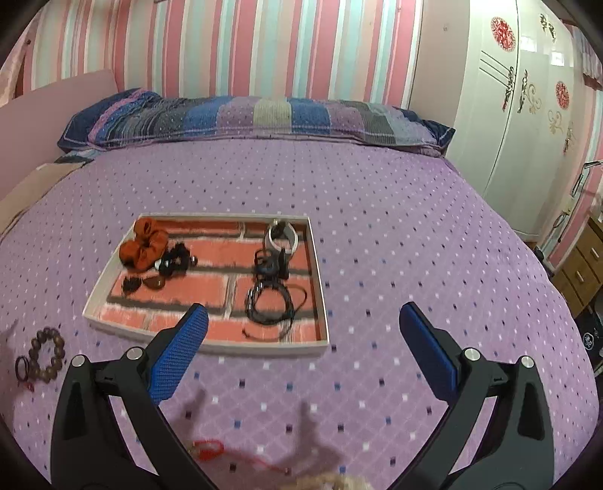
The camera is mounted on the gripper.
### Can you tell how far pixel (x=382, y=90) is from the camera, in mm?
1311

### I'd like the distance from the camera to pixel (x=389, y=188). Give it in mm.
626

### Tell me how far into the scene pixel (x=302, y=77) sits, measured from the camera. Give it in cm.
127.6

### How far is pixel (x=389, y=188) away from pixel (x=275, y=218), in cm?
38.6

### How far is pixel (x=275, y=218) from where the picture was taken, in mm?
410

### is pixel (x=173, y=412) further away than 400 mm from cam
no

